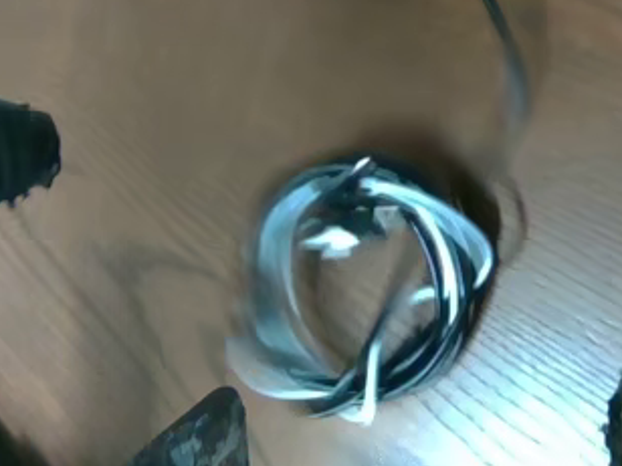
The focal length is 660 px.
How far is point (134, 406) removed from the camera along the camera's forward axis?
42.2cm

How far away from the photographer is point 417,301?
298mm

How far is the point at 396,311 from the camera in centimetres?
30.5

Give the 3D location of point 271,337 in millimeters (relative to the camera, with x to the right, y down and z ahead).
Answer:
(-19, 55, 353)

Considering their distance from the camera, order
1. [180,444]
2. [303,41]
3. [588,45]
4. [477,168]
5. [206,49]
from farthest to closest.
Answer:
[206,49], [303,41], [477,168], [588,45], [180,444]

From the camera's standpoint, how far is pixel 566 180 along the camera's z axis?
0.256 m

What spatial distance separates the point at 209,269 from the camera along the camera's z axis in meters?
0.385

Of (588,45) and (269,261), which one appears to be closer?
(588,45)

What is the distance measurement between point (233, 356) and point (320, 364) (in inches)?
2.37

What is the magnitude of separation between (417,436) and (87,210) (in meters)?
0.276

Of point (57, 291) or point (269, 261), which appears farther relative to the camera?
point (57, 291)

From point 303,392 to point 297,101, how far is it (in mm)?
150

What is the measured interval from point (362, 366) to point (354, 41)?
0.525 feet

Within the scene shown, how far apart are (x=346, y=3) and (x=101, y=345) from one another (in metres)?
0.265

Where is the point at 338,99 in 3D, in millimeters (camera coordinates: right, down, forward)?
(15, -68, 332)

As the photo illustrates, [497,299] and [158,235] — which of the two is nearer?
[497,299]

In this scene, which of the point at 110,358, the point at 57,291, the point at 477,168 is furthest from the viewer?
the point at 57,291

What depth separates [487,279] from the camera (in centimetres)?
27.6

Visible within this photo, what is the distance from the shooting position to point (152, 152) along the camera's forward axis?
0.421 meters

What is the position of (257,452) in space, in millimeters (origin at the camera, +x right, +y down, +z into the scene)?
(-26, 116, 357)

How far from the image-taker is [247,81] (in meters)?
0.373

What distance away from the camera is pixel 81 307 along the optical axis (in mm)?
460

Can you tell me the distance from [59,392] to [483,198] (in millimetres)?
332
